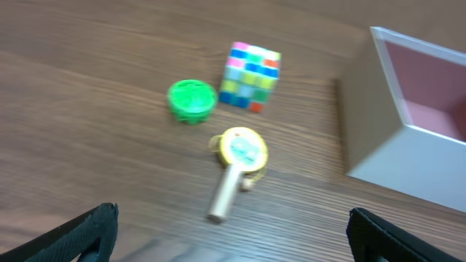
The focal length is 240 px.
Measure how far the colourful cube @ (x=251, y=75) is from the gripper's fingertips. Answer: Distance is 193 mm.
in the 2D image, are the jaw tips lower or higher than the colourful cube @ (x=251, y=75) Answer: The jaw tips are lower in the 2D image.
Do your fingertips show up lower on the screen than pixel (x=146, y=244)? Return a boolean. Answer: False.
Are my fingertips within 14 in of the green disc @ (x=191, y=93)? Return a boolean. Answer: True
